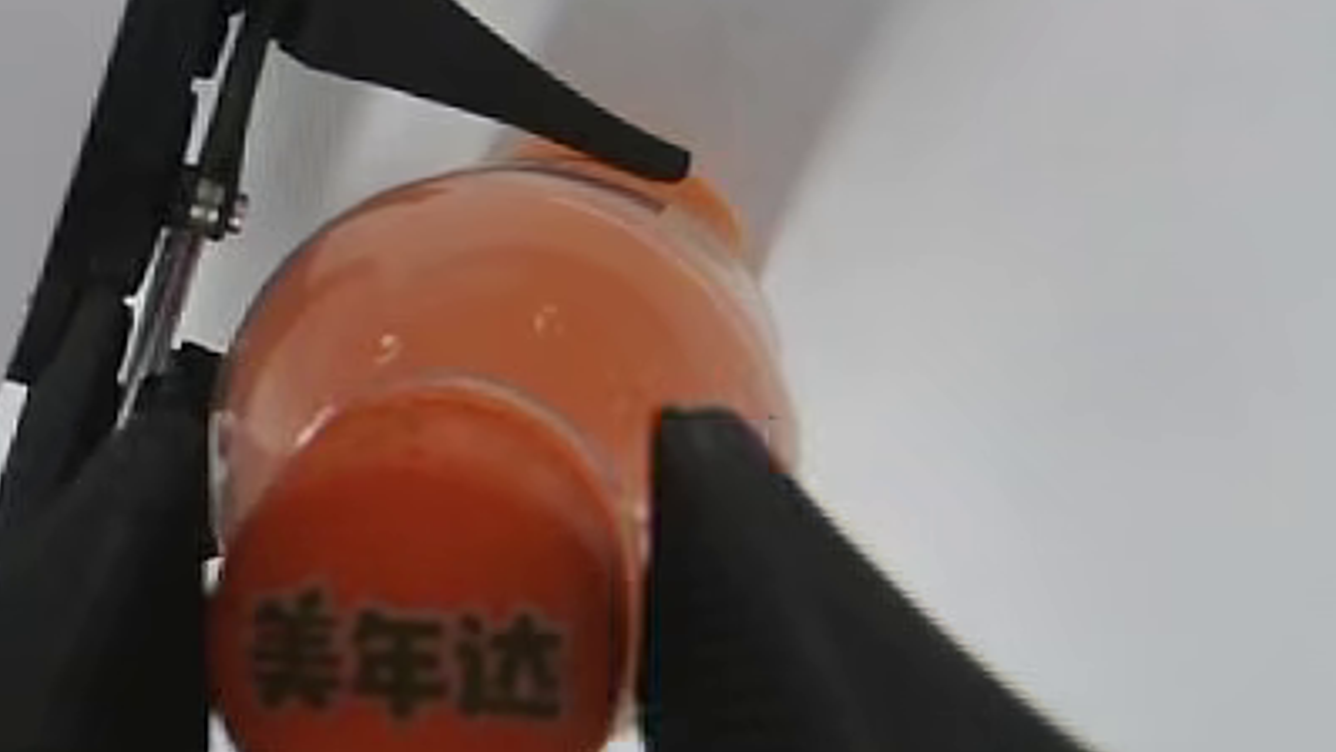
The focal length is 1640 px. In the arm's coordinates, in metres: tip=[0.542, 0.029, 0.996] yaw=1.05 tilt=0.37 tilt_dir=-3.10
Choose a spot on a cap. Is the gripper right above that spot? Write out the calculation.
Cap: at (431, 666)
Going straight down, the gripper lands at: (438, 542)
Offset right in the image ≈ 0.002 m
Offset up in the image ≈ -0.005 m
Image right, in the arm's axes = (cos(yaw), sin(yaw)) = (cos(1.05), sin(1.05)) = (0.498, 0.867)
Image up, in the arm's axes = (-sin(yaw), cos(yaw)) = (-0.867, 0.498)
Move = offset right × image right + offset up × image up = 0.002 × (0.498, 0.867) + (-0.005) × (-0.867, 0.498) = (0.005, -0.001) m
New position = tip + move = (0.542, 0.029) + (0.005, -0.001) = (0.547, 0.028) m
Length of the move = √(0.005² + (-0.001)²) = 0.005 m
Lined up (within 0.02 m)? 0.005 < 0.02, so yes
